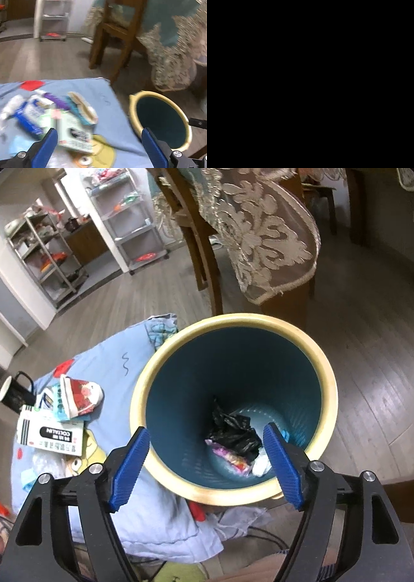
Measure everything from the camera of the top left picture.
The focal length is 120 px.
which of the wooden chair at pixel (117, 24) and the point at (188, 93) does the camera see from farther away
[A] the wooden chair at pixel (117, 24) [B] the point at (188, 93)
[B] the point at (188, 93)
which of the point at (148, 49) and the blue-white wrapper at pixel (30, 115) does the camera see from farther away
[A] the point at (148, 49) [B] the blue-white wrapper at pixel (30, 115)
[A] the point at (148, 49)
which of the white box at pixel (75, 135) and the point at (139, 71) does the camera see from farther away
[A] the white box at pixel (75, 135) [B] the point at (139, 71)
[B] the point at (139, 71)
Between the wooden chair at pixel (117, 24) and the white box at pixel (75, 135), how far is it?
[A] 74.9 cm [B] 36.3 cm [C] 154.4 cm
[A] 74.9 cm
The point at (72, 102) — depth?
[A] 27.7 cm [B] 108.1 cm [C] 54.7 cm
[A] 27.7 cm
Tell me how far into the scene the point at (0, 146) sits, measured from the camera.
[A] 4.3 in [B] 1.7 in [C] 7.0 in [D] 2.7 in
[C] 7.0 in
